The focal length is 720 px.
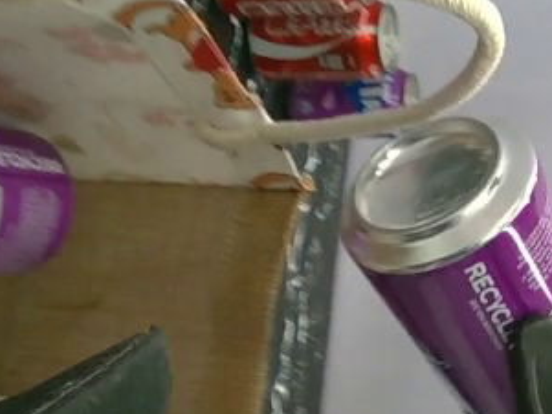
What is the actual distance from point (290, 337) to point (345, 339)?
149 millimetres

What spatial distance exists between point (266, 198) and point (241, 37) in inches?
11.50

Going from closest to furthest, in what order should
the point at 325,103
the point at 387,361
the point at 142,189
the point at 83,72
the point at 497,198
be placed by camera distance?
the point at 497,198 < the point at 83,72 < the point at 142,189 < the point at 325,103 < the point at 387,361

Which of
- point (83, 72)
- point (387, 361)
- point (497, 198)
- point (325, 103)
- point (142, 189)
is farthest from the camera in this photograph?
point (387, 361)

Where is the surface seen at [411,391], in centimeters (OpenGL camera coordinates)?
(15.5, -21.1, -80.0)

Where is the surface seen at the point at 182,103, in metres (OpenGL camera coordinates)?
(-0.036, 0.041, -0.298)

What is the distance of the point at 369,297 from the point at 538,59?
1.148 ft

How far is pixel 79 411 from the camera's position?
0.366 feet

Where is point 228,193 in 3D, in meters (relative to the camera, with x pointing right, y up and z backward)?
(-0.021, 0.006, -0.346)

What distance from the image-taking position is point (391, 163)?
234 mm

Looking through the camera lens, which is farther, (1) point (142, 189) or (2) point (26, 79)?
(1) point (142, 189)

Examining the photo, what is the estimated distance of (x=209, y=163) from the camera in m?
0.33

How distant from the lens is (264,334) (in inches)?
12.18

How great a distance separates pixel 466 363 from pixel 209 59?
140 mm

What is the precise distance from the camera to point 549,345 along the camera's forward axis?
20.8 cm

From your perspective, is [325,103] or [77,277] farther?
[325,103]

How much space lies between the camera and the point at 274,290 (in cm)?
31.6

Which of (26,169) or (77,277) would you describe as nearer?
(26,169)

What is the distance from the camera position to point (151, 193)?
1.202 feet

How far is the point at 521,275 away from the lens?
20.6 centimetres

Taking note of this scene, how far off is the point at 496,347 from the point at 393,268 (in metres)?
0.04

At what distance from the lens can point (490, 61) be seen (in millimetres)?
223

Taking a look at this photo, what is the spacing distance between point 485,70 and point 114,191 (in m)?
0.21
